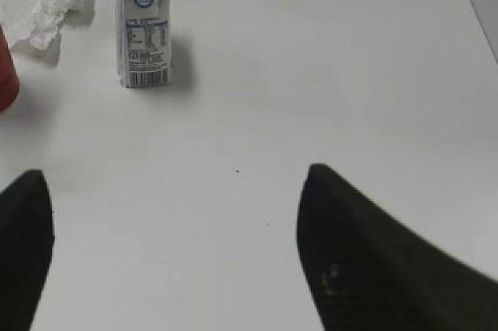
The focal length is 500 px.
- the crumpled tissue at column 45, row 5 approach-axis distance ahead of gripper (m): 0.34
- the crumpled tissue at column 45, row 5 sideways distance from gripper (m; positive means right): -0.11
